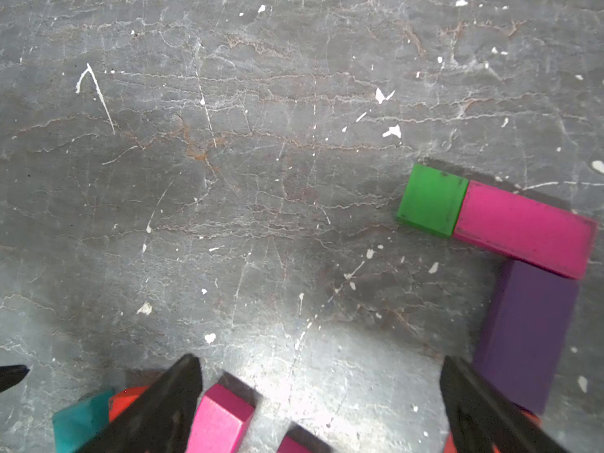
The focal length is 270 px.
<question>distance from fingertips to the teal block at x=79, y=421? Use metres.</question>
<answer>approx 0.175 m</answer>
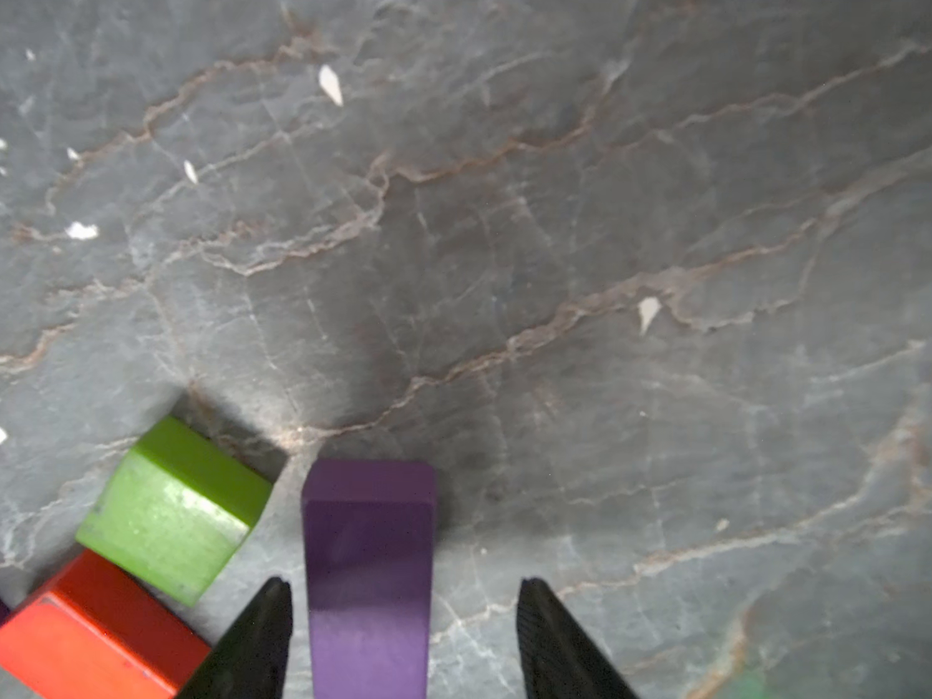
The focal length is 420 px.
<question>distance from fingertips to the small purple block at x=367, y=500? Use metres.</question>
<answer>approx 0.027 m</answer>
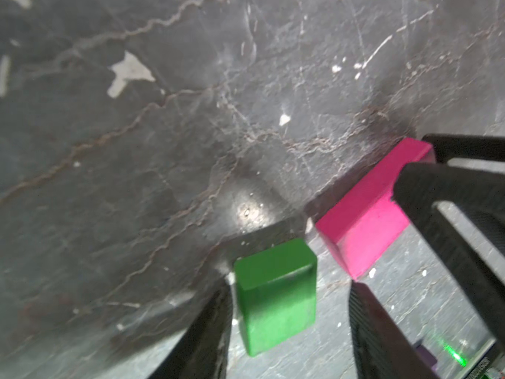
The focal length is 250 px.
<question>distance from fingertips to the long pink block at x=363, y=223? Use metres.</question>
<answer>approx 0.040 m</answer>
